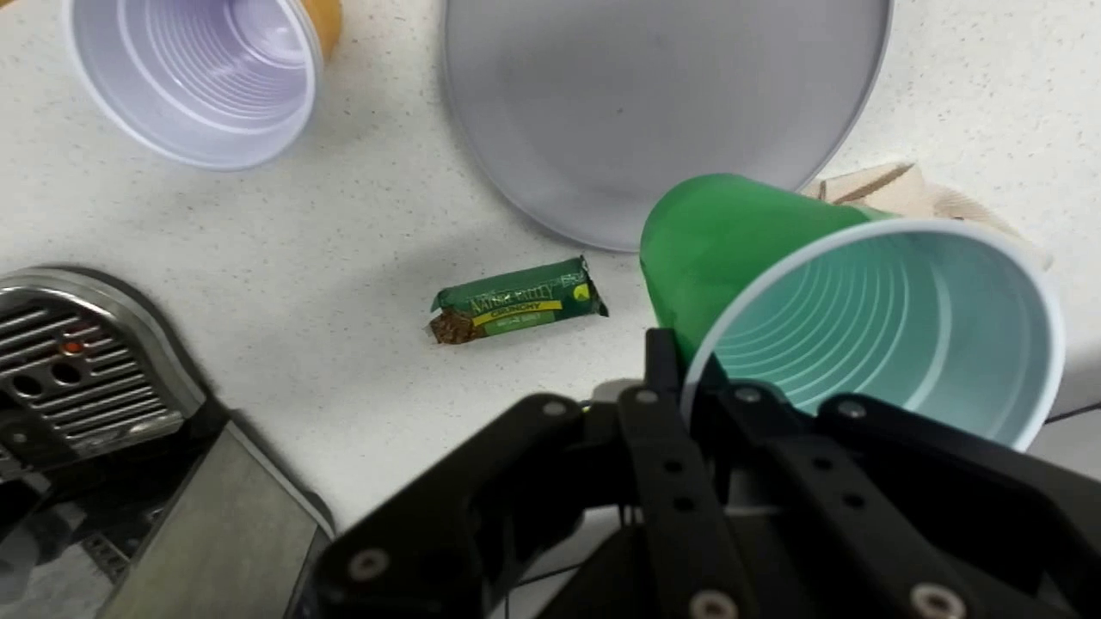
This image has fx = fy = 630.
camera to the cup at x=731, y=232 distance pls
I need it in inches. Approximately 6.2 inches
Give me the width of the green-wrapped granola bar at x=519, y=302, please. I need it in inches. Approximately 1.7 inches
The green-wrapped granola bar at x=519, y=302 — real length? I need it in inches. Approximately 4.6 inches
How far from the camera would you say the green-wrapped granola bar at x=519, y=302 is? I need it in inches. Approximately 17.9 inches
